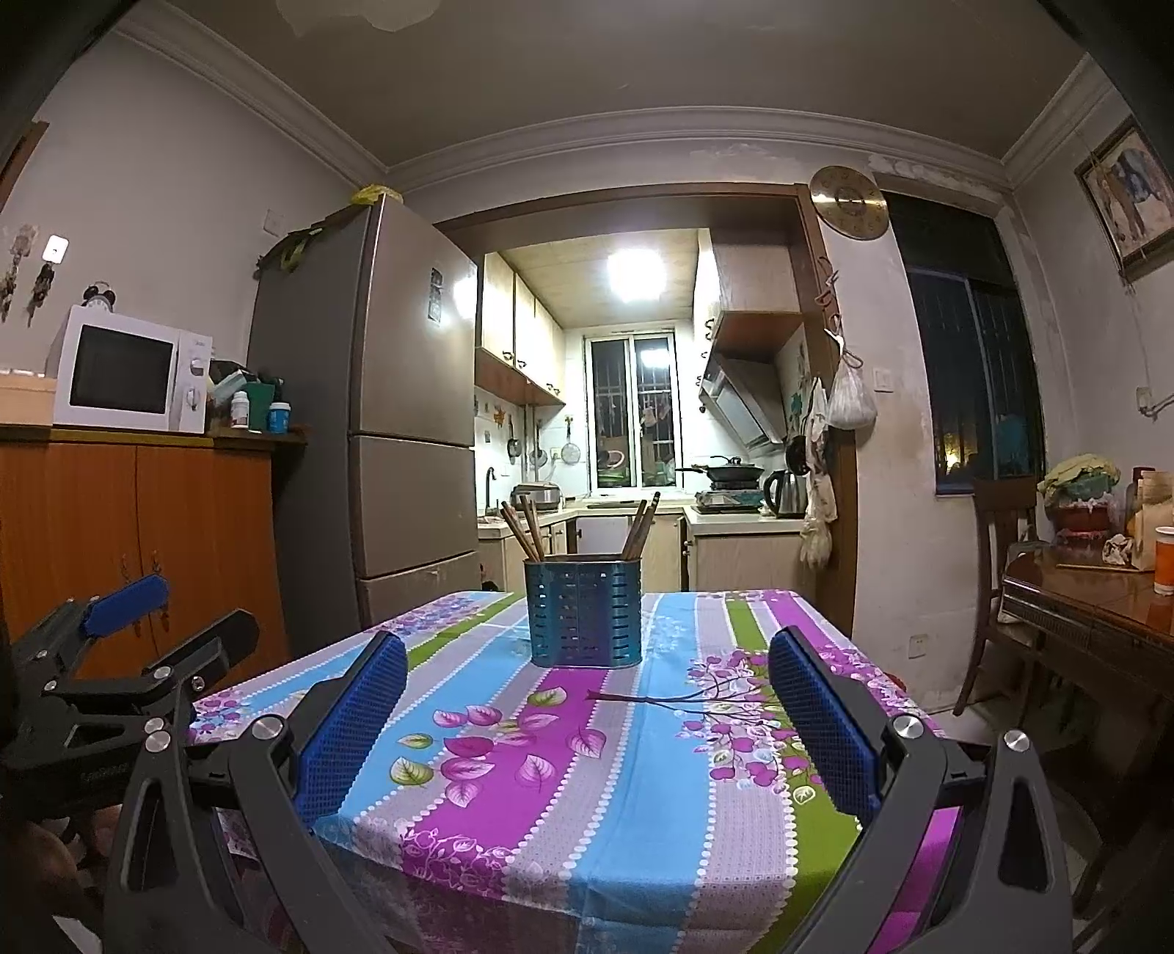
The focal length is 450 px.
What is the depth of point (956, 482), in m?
1.319
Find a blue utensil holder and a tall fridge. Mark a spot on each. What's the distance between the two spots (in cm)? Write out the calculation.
Blue utensil holder: pixel (585, 601), depth ≈ 55.0 cm
Tall fridge: pixel (365, 329), depth ≈ 96.5 cm
Difference across the image ≈ 76.8 cm
Depth difference = 96.5 − 55.0 = 41.5 cm
Total distance = √(difference across the image² + depth difference²) = √(76.8² + 41.5²) = 87.3 cm
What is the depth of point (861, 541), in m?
1.356
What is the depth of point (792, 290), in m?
1.636
